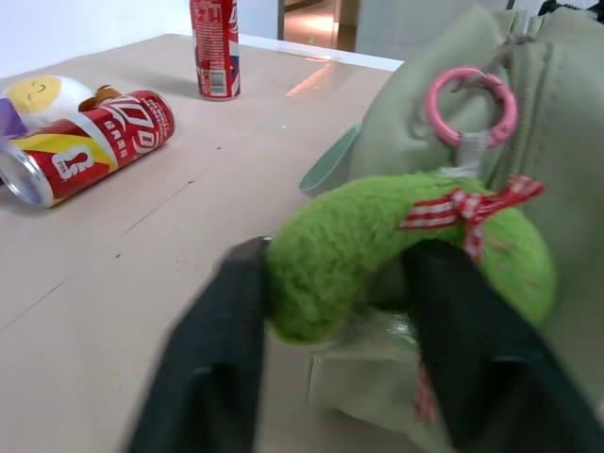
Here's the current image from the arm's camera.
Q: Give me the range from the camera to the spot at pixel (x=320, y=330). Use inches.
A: 3.4in.
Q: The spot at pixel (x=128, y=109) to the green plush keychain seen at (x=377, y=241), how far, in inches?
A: 12.3in.
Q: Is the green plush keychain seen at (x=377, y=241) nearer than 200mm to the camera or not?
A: Yes.
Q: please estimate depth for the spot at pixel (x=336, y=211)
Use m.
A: 0.084m.
